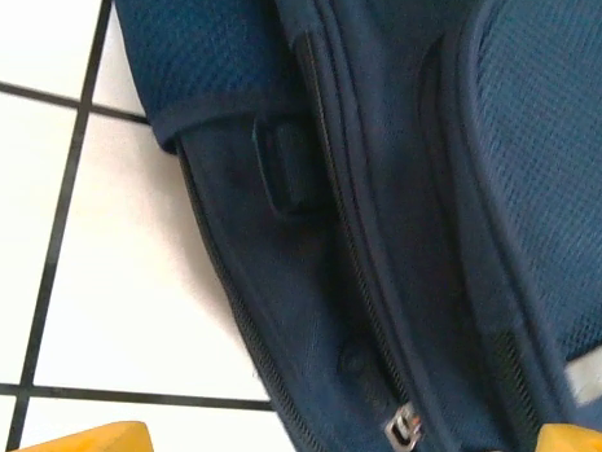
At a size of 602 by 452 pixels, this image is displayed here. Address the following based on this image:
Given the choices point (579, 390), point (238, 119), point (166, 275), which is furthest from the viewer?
point (166, 275)

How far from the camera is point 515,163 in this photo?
12.0 cm

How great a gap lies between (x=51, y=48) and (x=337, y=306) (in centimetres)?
14.3

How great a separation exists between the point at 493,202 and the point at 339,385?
6.3 cm

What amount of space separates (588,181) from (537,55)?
0.115ft

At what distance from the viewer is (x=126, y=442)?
0.084m

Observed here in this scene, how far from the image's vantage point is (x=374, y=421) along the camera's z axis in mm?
135

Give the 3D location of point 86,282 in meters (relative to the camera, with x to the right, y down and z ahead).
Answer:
(-0.073, 0.020, 0.179)

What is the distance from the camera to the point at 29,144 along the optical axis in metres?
0.185

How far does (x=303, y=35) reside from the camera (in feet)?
0.444

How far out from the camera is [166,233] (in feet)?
0.626

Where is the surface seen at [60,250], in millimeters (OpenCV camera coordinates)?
(-81, 9, 179)

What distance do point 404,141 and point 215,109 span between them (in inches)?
2.25

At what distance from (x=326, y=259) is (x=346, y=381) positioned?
0.034 metres

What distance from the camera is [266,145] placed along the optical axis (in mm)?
149

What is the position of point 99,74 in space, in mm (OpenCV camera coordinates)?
(-74, -56, 198)

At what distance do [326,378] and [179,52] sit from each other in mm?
105

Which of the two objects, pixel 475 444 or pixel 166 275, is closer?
pixel 475 444

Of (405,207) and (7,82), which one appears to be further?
(7,82)

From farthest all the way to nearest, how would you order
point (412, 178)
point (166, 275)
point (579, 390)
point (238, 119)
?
point (166, 275)
point (238, 119)
point (412, 178)
point (579, 390)

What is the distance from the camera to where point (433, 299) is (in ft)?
0.406

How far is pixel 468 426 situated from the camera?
0.386 feet

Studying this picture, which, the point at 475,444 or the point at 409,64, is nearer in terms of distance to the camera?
the point at 475,444
